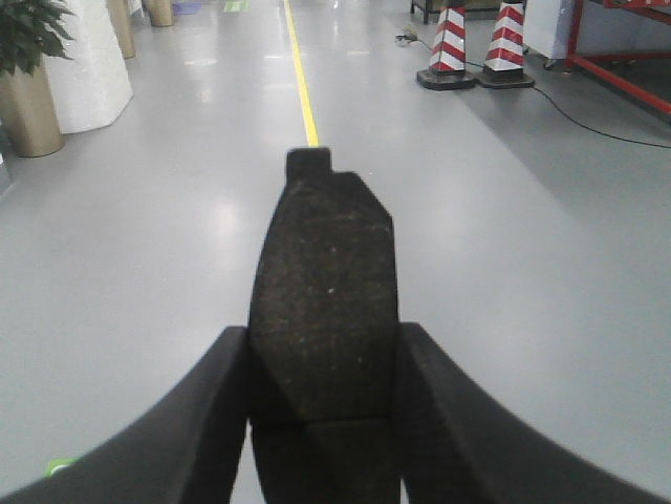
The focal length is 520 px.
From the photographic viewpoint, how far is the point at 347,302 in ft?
0.385

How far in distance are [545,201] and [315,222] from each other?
2.265 m

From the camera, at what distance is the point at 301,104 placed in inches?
129.03

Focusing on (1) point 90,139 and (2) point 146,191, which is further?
(1) point 90,139

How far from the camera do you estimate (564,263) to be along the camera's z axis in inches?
71.93

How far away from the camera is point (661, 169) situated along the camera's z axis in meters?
2.366

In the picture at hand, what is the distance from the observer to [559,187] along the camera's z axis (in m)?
2.273

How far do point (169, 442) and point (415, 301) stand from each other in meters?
1.659

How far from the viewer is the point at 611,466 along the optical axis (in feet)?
3.927

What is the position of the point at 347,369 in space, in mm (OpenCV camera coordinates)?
(6, 31, 116)

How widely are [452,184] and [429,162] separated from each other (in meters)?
0.242

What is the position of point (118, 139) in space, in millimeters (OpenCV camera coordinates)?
(-1132, -499, 2882)

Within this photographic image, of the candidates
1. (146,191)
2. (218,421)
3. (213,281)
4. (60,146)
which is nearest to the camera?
(218,421)

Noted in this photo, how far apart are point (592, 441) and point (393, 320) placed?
4.560ft

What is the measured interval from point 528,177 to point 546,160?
0.723 feet

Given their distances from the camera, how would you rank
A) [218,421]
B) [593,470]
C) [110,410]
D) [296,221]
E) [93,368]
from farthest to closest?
[93,368] > [110,410] > [296,221] > [218,421] > [593,470]

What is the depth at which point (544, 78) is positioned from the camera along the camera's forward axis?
3.559 meters

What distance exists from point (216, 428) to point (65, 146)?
3.108 m

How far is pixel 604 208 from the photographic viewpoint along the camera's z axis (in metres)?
2.112

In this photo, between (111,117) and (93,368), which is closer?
(93,368)

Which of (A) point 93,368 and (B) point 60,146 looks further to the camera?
(B) point 60,146

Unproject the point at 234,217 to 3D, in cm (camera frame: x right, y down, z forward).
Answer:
(-36.4, -4.6, 212.0)

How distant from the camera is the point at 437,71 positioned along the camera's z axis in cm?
348.2
